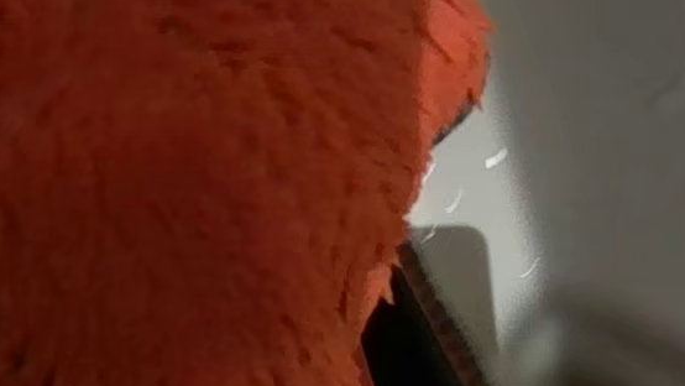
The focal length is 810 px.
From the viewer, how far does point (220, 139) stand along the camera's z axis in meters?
0.072

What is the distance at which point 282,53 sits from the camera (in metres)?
0.078

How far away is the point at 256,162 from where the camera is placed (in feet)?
0.239

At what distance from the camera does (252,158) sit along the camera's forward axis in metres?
0.073

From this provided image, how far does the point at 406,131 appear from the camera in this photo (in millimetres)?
83
